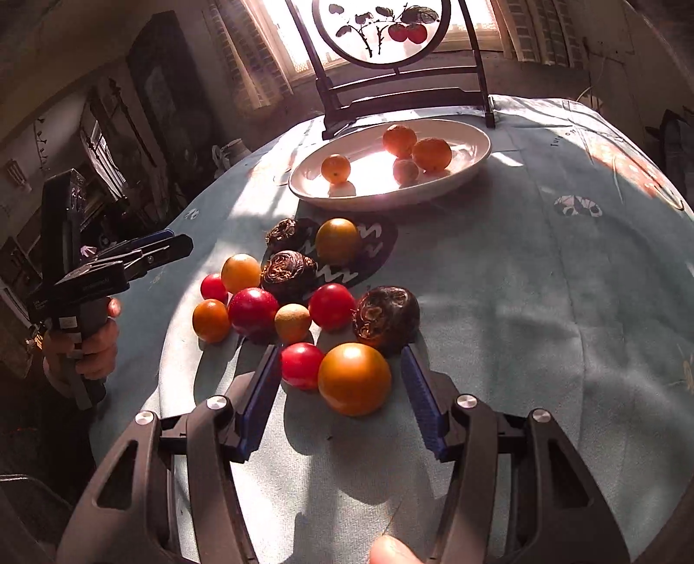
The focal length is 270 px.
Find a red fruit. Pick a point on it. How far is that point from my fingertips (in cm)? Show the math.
Where the fingertips would meet: at (346, 356), depth ≈ 12.9 cm
Red fruit: at (302, 365), depth ≈ 14.7 cm
Forward = object depth − fingertip depth = 14.7 − 12.9 = 1.8 cm
Right of the fingertips ≈ -2.4 cm
Down from the fingertips ≈ 1.1 cm
Straight-line distance = √(forward² + right² + down²) = √(1.8² + (-2.4)² + 1.1²) = 3.2 cm
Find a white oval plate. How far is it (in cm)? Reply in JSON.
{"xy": [473, 145], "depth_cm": 27.7}
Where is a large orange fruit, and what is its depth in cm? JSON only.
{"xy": [355, 378], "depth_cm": 12.1}
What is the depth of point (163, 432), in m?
0.061
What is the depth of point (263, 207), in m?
0.369
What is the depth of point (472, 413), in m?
0.068
